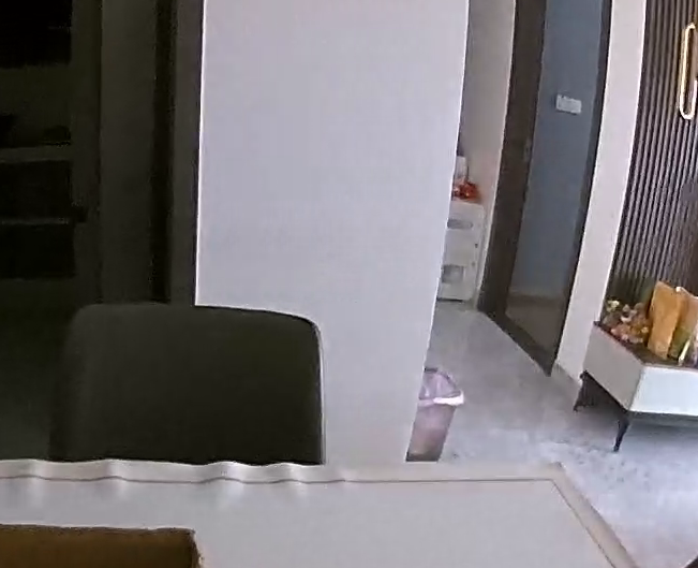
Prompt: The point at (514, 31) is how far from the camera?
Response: Somewhere near 3.58m.

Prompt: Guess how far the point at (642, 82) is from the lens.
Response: Somewhere near 2.47m.

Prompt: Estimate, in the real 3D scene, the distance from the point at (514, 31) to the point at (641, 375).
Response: It's about 2.14m.

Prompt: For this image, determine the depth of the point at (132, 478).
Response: Looks like 0.69m.

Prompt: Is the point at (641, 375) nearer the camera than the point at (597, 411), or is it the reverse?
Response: Should be the point at (641, 375).

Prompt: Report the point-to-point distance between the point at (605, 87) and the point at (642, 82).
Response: Straight line: 0.27m.

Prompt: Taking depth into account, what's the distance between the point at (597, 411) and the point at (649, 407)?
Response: About 0.40m apart.

